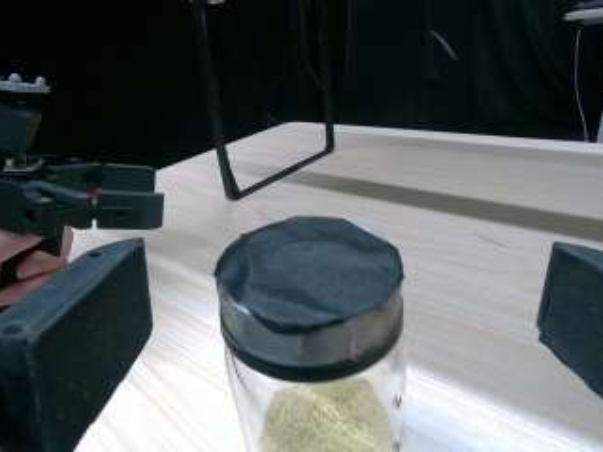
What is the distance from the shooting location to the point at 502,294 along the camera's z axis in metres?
0.264

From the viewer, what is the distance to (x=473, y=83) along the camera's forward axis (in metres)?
2.194

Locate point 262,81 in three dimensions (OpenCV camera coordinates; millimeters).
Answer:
(-159, -598, 1697)

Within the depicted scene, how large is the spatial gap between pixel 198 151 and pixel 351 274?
4.825ft

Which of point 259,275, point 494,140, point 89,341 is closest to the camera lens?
point 89,341

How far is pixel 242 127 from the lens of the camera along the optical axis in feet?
5.408

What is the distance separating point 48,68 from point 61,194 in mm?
1043

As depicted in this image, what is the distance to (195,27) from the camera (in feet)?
1.248

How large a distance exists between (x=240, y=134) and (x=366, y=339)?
1.614 meters

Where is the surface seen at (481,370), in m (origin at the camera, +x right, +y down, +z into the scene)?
(0.094, 0.075, 0.211)

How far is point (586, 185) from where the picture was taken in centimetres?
40.0

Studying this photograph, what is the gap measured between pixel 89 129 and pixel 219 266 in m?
1.235

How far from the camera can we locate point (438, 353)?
22.5cm

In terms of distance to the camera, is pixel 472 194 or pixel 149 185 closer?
pixel 149 185

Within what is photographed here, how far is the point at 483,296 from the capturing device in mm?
264

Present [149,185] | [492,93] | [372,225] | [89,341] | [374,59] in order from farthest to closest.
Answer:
[492,93], [374,59], [372,225], [149,185], [89,341]

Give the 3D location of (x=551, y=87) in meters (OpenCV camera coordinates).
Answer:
(1.222, -0.677, 1.977)

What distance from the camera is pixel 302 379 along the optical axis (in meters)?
0.105

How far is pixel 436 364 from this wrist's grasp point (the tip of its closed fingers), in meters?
0.140

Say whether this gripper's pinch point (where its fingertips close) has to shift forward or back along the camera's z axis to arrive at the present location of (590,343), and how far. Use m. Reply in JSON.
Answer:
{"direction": "back", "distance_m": 0.035}

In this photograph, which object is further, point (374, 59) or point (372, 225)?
point (374, 59)

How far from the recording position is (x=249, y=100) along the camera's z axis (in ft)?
5.415

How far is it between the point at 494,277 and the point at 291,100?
62.63 inches

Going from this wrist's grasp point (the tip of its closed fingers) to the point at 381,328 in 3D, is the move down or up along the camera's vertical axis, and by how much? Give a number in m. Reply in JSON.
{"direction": "down", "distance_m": 0.020}

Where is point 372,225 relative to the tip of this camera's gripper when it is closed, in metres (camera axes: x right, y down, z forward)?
(0.055, -0.007, 0.259)

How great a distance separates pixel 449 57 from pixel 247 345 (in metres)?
1.846

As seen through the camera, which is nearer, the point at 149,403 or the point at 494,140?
the point at 149,403
